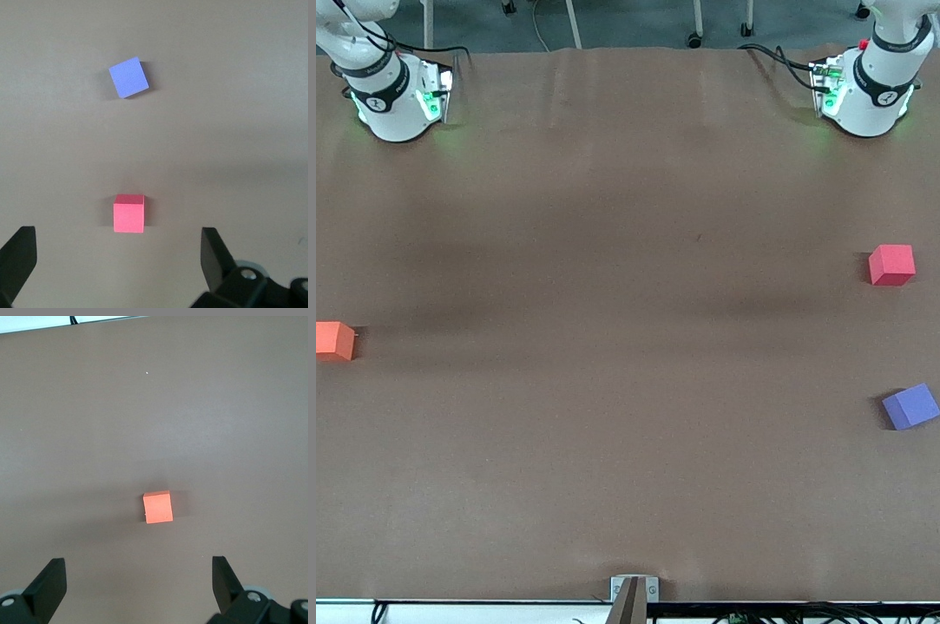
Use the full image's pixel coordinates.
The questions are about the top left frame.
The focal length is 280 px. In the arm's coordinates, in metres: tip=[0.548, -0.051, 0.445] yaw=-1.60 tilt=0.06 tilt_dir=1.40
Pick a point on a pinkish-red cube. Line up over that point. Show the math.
Pinkish-red cube: at (129, 213)
Going straight down, the gripper lands at: (143, 149)
Offset right in the picture: about -0.030 m
Offset up in the picture: about -0.126 m
Picture right, in the arm's axes = (cos(yaw), sin(yaw)) = (cos(-1.60), sin(-1.60)) = (-0.029, -1.000)
Picture up, in the arm's axes = (-sin(yaw), cos(yaw)) = (1.000, -0.029)
Move = offset right * picture right + offset up * picture up = -0.030 * (-0.029, -1.000) + (-0.126) * (1.000, -0.029) = (-0.125, 0.034) m
Goal = tip + move = (0.548, -0.051) + (-0.125, 0.034) = (0.423, -0.017) m
Length of the move = sqrt((-0.125)^2 + 0.034^2) = 0.130 m
Lined up before the move (within 0.02 m)? 0.130 >= 0.02, so no
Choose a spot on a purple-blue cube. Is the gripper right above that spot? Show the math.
Purple-blue cube: at (129, 77)
Going straight down, the gripper lands at: (143, 149)
Offset right in the picture: about -0.024 m
Offset up in the picture: about 0.146 m
Picture right, in the arm's axes = (cos(yaw), sin(yaw)) = (cos(-1.60), sin(-1.60)) = (-0.029, -1.000)
Picture up, in the arm's axes = (-sin(yaw), cos(yaw)) = (1.000, -0.029)
Move = offset right * picture right + offset up * picture up = -0.024 * (-0.029, -1.000) + 0.146 * (1.000, -0.029) = (0.147, 0.020) m
Goal = tip + move = (0.548, -0.051) + (0.147, 0.020) = (0.695, -0.031) m
Length of the move = sqrt(0.147^2 + 0.020^2) = 0.148 m
Lined up (within 0.02 m)? 0.148 >= 0.02, so no
